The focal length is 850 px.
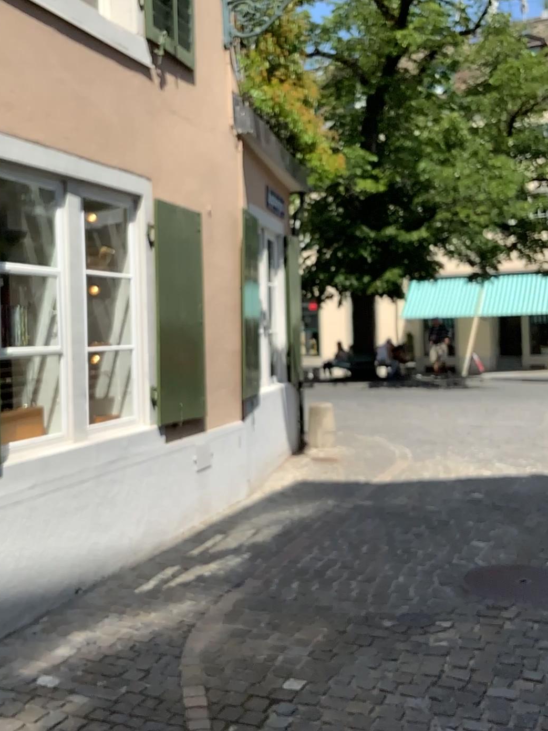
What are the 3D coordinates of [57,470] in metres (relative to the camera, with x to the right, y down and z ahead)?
(-1.11, 0.54, 4.37)

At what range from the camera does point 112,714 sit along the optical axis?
3.29 metres

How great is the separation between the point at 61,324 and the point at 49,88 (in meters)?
1.29

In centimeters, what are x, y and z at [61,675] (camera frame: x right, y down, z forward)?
(-90, 130, 362)

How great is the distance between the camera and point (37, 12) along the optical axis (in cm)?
439

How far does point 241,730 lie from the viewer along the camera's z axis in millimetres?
3184

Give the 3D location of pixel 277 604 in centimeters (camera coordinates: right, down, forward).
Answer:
(2, 123, 445)

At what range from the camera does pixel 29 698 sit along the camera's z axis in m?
3.41

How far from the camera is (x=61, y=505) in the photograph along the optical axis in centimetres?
449

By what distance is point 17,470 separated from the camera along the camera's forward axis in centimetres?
414

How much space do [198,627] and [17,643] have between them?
0.84m

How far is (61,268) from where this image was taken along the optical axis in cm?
482

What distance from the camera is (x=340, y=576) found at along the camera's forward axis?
487 cm

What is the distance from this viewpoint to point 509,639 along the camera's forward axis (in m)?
3.94
